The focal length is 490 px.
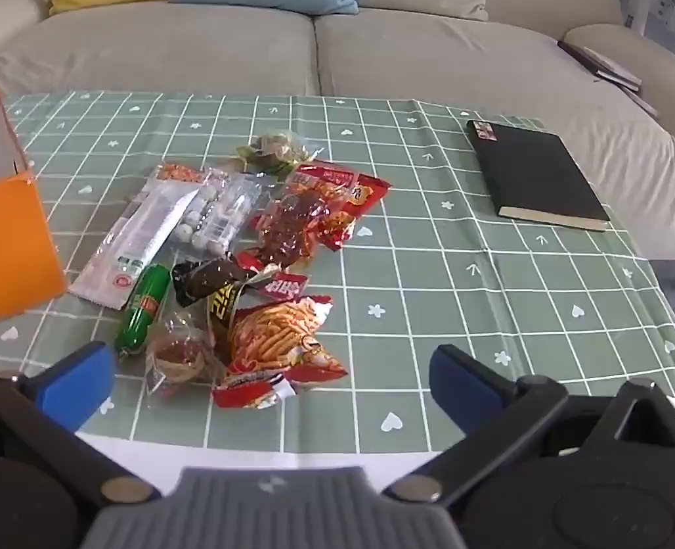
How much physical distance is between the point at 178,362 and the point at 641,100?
1.06 m

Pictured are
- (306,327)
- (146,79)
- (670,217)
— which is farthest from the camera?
(670,217)

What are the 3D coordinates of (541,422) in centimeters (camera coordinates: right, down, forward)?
(3.5, 2.6, 7.7)

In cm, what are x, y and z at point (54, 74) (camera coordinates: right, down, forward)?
(-47.1, -33.3, 68.0)

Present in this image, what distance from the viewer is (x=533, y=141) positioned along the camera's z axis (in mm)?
621

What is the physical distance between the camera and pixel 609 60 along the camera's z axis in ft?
3.26

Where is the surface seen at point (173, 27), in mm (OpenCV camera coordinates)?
(-311, -478, 833)

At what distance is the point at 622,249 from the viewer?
1.604ft

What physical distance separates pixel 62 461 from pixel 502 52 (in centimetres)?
103.3

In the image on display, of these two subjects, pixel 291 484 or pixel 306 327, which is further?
pixel 306 327

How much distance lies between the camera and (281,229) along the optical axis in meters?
0.41

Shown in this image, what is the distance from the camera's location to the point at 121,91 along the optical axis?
64.4cm

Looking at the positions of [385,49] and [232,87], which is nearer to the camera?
[232,87]

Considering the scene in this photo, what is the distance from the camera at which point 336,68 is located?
0.78 m

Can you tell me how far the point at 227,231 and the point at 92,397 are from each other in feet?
1.01

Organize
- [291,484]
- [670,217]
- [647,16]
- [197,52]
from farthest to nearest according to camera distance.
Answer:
[647,16] > [670,217] > [197,52] > [291,484]

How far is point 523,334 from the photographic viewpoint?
0.39m

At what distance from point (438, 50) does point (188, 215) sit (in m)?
0.67

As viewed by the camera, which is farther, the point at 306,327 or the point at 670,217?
the point at 670,217

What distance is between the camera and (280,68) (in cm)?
75.7

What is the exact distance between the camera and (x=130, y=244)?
0.38 metres

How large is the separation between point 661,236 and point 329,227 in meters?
0.81

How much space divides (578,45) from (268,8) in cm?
82.1
